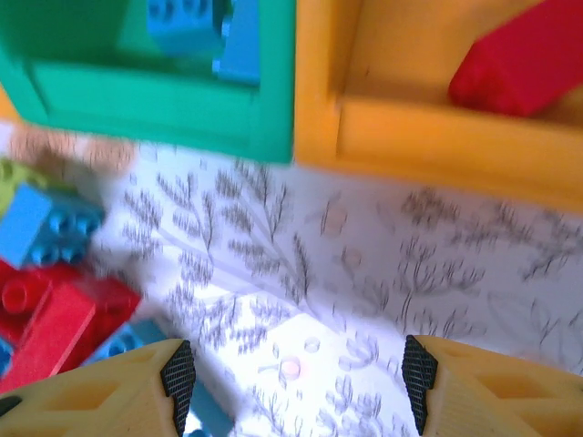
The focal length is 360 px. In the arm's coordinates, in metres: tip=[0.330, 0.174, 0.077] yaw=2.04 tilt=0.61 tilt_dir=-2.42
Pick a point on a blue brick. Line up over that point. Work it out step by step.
Blue brick: at (238, 66)
Where the gripper would land: (321, 321)
Error right in the image ≈ -0.025 m
Error up in the image ≈ 0.100 m
Image right, in the arm's axes = (cos(yaw), sin(yaw)) = (cos(2.04), sin(2.04)) = (-0.452, 0.892)
Image up, in the arm's axes = (-sin(yaw), cos(yaw)) = (-0.892, -0.452)
Move = error right × image right + error up × image up = -0.025 × (-0.452, 0.892) + 0.100 × (-0.892, -0.452) = (-0.078, -0.068) m
Target = tip + move = (0.330, 0.174) + (-0.078, -0.068) = (0.252, 0.106) m
Distance to move = √((-0.078)² + (-0.068)²) = 0.103 m
Lined up to begin with (within 0.02 m)? 0.103 ≥ 0.02, so no
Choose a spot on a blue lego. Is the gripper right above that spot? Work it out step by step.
Blue lego: at (47, 225)
Where the gripper would land: (321, 321)
Error right in the image ≈ -0.113 m
Error up in the image ≈ 0.043 m
Image right, in the arm's axes = (cos(yaw), sin(yaw)) = (cos(2.04), sin(2.04)) = (-0.452, 0.892)
Image up, in the arm's axes = (-sin(yaw), cos(yaw)) = (-0.892, -0.452)
Move = error right × image right + error up × image up = -0.113 × (-0.452, 0.892) + 0.043 × (-0.892, -0.452) = (0.013, -0.120) m
Target = tip + move = (0.330, 0.174) + (0.013, -0.120) = (0.343, 0.054) m
Distance to move = √(0.013² + (-0.120)²) = 0.121 m
Lined up (within 0.02 m)? 0.121 ≥ 0.02, so no
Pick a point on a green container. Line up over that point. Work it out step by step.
Green container: at (84, 68)
Where the gripper would land: (321, 321)
Error right in the image ≈ -0.084 m
Error up in the image ≈ 0.100 m
Image right, in the arm's axes = (cos(yaw), sin(yaw)) = (cos(2.04), sin(2.04)) = (-0.452, 0.892)
Image up, in the arm's axes = (-sin(yaw), cos(yaw)) = (-0.892, -0.452)
Move = error right × image right + error up × image up = -0.084 × (-0.452, 0.892) + 0.100 × (-0.892, -0.452) = (-0.051, -0.120) m
Target = tip + move = (0.330, 0.174) + (-0.051, -0.120) = (0.279, 0.054) m
Distance to move = √((-0.051)² + (-0.120)²) = 0.130 m
Lined up to begin with (within 0.02 m)? 0.130 ≥ 0.02, so no
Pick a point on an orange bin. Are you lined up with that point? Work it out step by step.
Orange bin: at (377, 61)
Where the gripper would land: (321, 321)
Error right in the image ≈ 0.029 m
Error up in the image ≈ 0.115 m
Image right, in the arm's axes = (cos(yaw), sin(yaw)) = (cos(2.04), sin(2.04)) = (-0.452, 0.892)
Image up, in the arm's axes = (-sin(yaw), cos(yaw)) = (-0.892, -0.452)
Move = error right × image right + error up × image up = 0.029 × (-0.452, 0.892) + 0.115 × (-0.892, -0.452) = (-0.116, -0.026) m
Target = tip + move = (0.330, 0.174) + (-0.116, -0.026) = (0.214, 0.148) m
Distance to move = √((-0.116)² + (-0.026)²) = 0.119 m
Lined up (within 0.02 m)? 0.119 ≥ 0.02, so no
